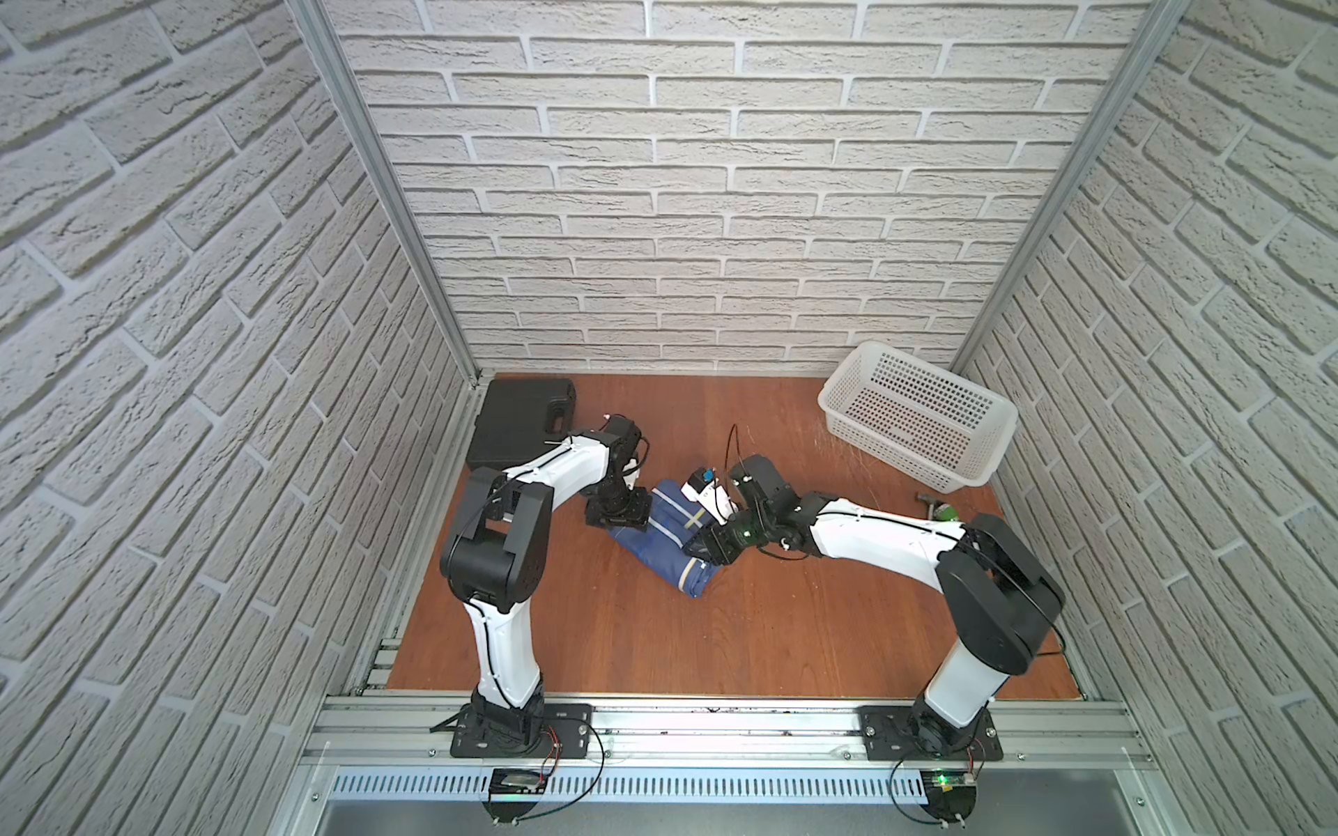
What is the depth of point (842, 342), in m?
1.21
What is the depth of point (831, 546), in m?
0.63
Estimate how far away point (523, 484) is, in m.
0.55
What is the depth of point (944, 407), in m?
1.12
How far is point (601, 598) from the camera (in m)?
0.89
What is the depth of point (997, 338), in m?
1.11
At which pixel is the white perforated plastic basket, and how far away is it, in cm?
(941, 430), 112.0 cm
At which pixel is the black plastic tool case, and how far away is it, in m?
(516, 415), 1.071 m
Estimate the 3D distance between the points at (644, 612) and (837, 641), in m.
0.33
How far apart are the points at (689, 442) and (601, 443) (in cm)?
40.7
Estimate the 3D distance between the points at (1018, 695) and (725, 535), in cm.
53.5
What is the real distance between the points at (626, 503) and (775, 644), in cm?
34.3
